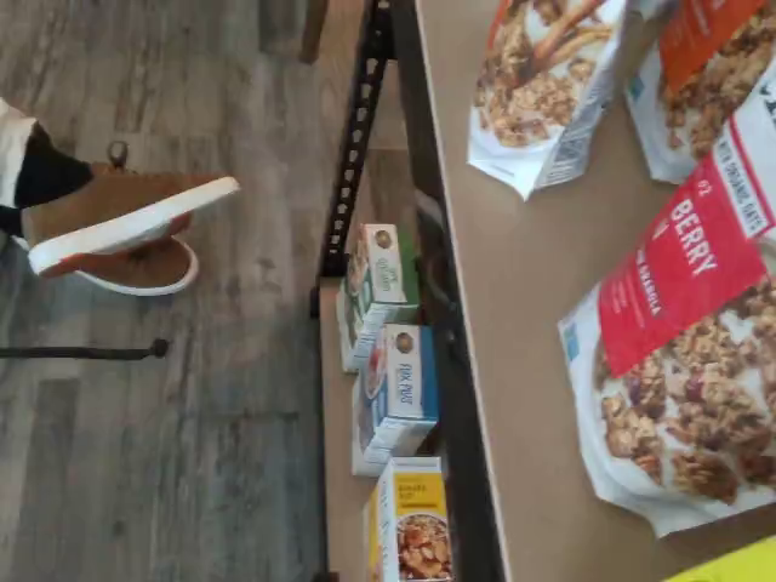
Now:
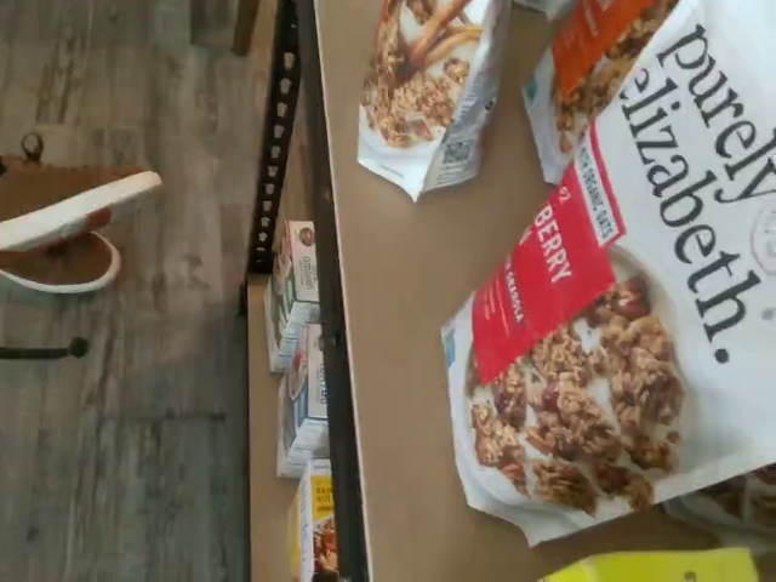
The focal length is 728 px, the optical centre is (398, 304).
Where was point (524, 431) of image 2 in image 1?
[664, 422]
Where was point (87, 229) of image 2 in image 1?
[169, 233]
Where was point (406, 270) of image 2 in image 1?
[520, 267]
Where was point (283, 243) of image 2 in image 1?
[358, 245]
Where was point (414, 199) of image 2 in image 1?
[524, 197]
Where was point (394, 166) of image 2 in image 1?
[506, 166]
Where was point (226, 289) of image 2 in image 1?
[297, 291]
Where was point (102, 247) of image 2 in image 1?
[181, 251]
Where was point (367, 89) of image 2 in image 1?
[482, 90]
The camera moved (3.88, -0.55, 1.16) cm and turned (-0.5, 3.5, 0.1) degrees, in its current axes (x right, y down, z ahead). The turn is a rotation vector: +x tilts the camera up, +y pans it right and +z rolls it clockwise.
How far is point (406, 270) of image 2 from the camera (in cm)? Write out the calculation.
Match in image 1: (520, 267)
Lens distortion: small
Without the rotation = (520, 267) rotated by (0.5, -3.5, -0.1) degrees = (475, 261)
Shift in x = 475 − 406 = 69 px
Pixels from centre = 475 − 398 = 77 px
Depth = (focal length × move right − pixels from centre × move ahead) ÷ shift = (728 × 3.88 − 77 × 1.16) ÷ 69 = (2824.64 − 89.32) ÷ 69 = 2735.32 ÷ 69 = 39.6 cm
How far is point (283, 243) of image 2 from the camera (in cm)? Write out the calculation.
Match in image 1: (358, 245)
Lens distortion: small
Without the rotation = (358, 245) rotated by (0.5, -3.5, -0.1) degrees = (313, 238)
Shift in x = 313 − 283 = 30 px
Pixels from centre = 313 − 398 = -85 px
Depth = (focal length × move right − pixels from centre × move ahead) ÷ shift = (728 × 3.88 − (-85) × 1.16) ÷ 30 = (2824.64 − (-98.6)) ÷ 30 = 2923.24 ÷ 30 = 97.4 cm
